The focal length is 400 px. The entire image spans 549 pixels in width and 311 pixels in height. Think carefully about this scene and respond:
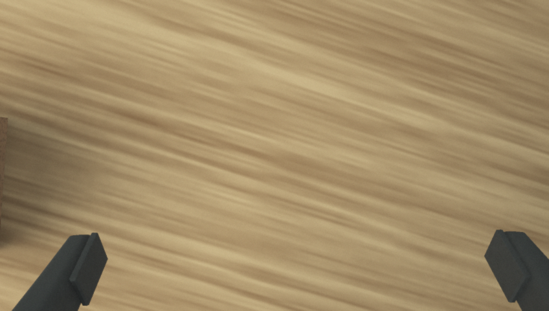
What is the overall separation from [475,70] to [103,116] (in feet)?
0.707

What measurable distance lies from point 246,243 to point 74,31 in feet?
0.496

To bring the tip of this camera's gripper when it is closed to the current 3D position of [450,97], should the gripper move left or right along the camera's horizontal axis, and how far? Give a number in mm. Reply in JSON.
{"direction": "right", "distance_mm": 98}

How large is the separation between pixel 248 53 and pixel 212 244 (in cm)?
11.0

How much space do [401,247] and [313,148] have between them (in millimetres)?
78

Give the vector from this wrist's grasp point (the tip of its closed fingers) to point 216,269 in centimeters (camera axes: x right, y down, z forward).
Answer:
(-3.9, 4.1, 12.1)

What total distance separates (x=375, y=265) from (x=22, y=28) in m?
0.238

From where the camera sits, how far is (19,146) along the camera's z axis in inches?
8.64

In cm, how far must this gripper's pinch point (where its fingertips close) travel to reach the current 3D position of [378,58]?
15.8

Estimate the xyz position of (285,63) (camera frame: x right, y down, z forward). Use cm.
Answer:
(0.6, -5.2, 22.9)

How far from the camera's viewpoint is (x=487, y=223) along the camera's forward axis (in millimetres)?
239

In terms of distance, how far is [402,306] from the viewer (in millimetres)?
236

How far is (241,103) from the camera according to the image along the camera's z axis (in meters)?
0.227

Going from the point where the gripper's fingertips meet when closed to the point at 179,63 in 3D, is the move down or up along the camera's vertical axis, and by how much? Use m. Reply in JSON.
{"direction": "up", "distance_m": 0.075}

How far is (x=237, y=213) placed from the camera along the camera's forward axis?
0.228 metres

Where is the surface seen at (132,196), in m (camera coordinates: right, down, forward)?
(-0.079, 0.023, 0.224)

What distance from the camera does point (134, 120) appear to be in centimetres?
22.3

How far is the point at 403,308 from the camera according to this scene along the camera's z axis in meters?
0.236

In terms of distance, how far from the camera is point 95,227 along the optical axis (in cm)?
22.3

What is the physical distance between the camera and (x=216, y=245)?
0.228 metres

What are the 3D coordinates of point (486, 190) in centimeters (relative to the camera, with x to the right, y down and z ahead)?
(12.6, 2.1, 23.8)

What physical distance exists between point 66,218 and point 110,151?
0.044m
